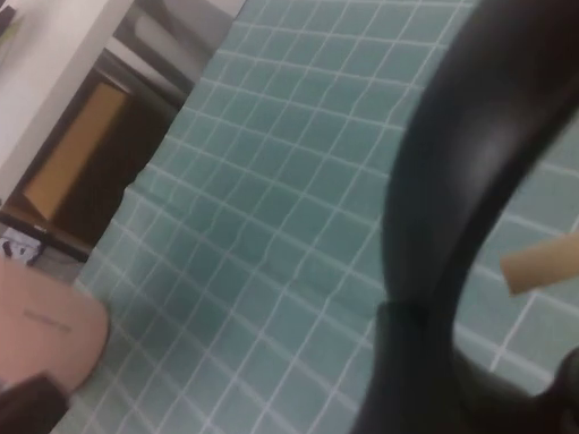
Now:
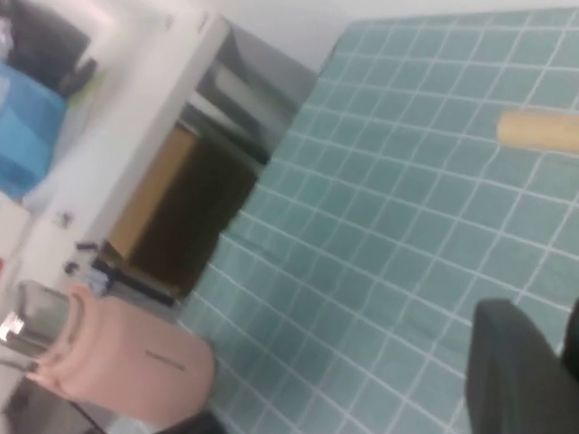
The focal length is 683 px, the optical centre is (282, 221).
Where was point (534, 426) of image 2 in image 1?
on the gripper
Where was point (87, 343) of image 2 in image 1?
out of view
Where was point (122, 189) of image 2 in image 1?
[26, 141]
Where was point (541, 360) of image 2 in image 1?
on the gripper
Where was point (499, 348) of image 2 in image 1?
on the gripper
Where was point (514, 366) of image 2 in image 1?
on the gripper
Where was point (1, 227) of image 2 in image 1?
out of view
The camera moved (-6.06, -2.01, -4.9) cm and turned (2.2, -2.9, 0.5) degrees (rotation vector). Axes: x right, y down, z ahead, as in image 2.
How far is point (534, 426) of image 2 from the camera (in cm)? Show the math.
Same point in image 1: it moves with the camera, so can't triangulate
Depth by eye ≈ 7.9 cm
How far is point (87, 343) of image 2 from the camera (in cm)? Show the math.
Same point in image 1: out of view, so can't triangulate
Depth by eye ≈ 58.1 cm
